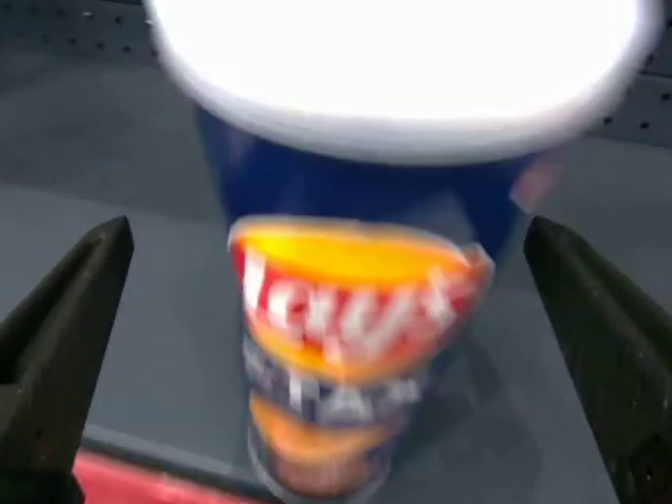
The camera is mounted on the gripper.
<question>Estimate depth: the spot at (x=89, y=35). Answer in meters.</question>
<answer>approx. 0.41 m</answer>
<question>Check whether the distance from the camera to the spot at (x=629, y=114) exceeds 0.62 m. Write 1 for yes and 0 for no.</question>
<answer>0</answer>
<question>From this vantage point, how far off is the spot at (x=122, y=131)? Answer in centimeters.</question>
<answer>approx. 37 cm</answer>
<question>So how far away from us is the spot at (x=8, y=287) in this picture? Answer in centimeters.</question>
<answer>approx. 27 cm</answer>
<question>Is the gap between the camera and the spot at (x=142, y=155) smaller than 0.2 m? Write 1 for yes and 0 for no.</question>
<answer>0</answer>
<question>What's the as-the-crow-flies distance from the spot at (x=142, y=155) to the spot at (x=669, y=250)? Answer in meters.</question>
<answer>approx. 0.35 m</answer>
